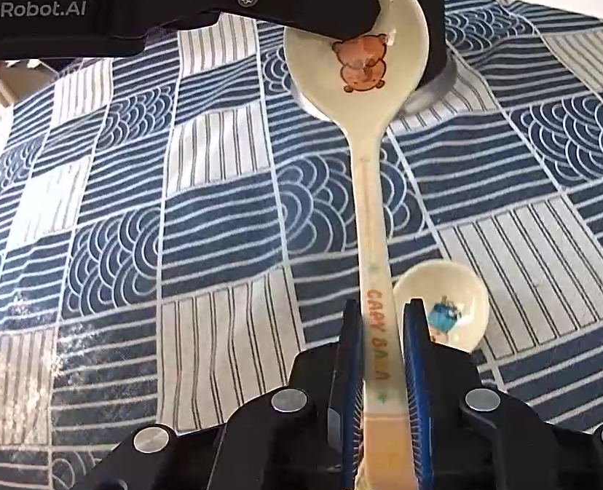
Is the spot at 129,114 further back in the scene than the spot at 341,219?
yep
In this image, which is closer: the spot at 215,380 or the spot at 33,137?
the spot at 215,380
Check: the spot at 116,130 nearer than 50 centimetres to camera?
yep
